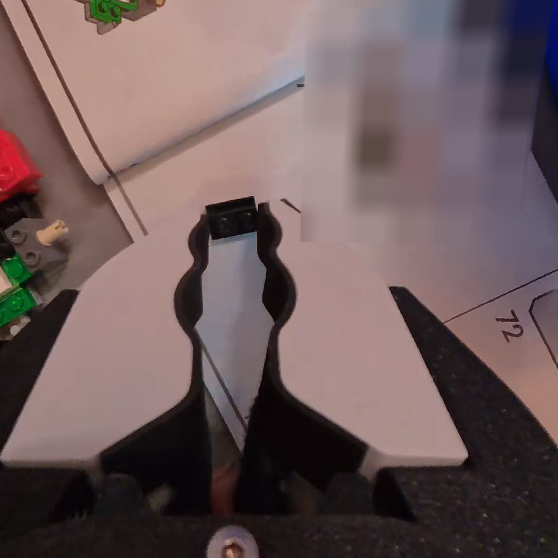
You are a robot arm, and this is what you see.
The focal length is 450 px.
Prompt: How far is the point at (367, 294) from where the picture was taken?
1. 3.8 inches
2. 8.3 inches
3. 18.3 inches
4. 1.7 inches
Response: 1

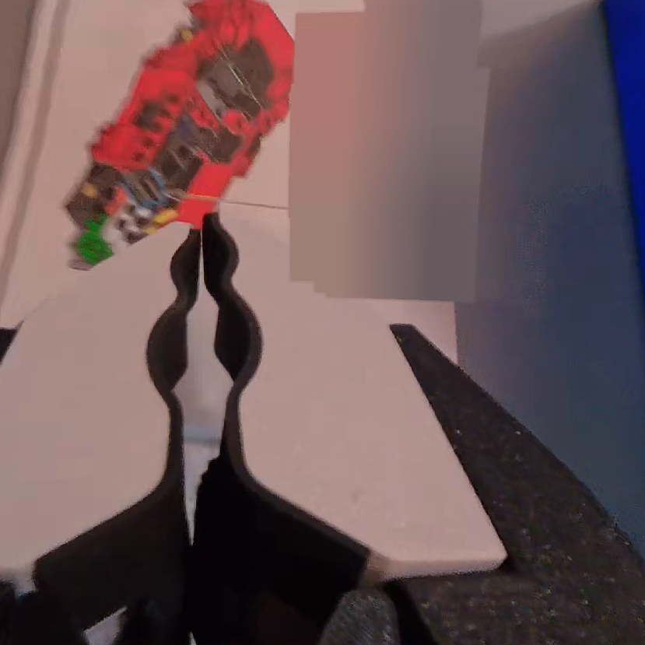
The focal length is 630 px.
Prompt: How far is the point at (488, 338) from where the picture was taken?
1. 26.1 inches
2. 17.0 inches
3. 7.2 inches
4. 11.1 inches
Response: 3

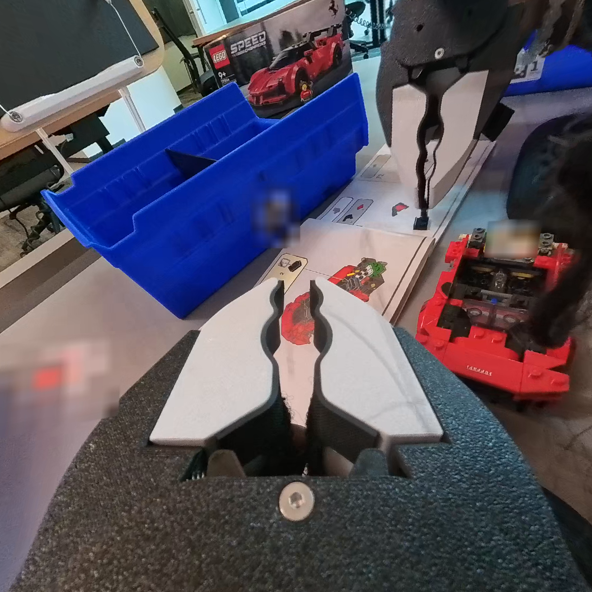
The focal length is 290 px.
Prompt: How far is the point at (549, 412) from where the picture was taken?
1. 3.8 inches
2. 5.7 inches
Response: 2

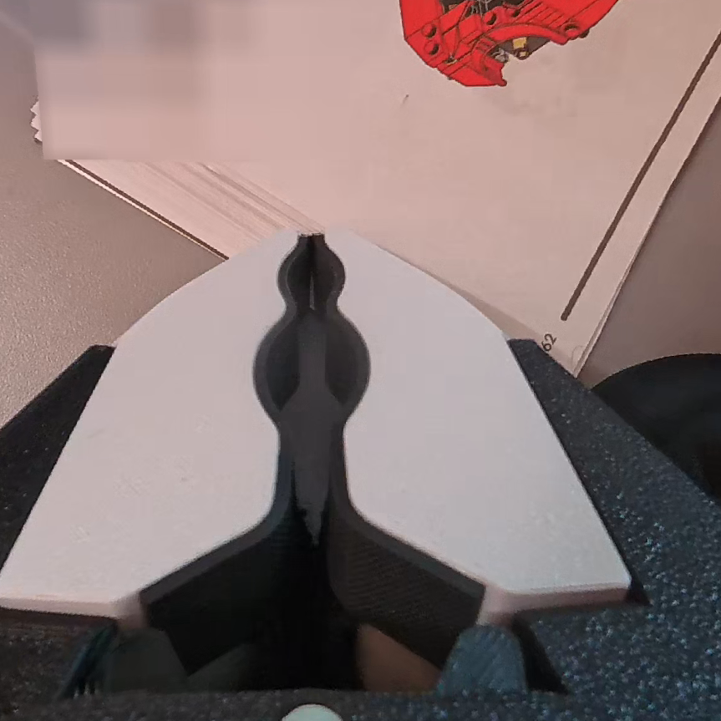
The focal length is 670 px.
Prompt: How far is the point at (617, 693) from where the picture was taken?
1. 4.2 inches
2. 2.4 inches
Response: 2

